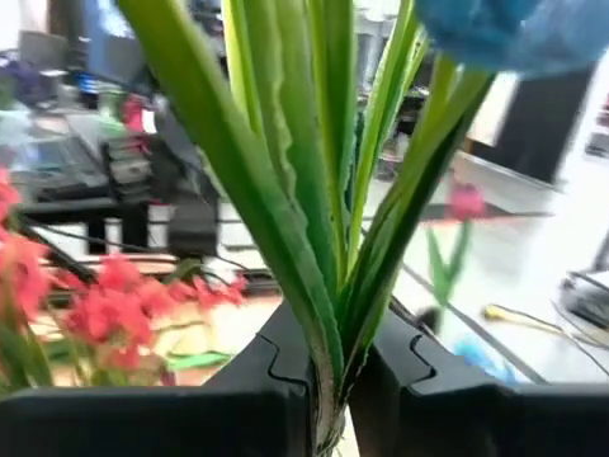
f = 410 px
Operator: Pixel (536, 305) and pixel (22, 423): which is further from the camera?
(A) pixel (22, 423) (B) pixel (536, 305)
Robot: (B)
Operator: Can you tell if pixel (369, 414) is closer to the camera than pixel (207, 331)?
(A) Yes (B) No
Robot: (A)
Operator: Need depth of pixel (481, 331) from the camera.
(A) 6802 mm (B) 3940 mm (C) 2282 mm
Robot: (C)
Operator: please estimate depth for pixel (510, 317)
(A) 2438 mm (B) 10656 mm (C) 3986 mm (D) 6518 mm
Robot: (A)
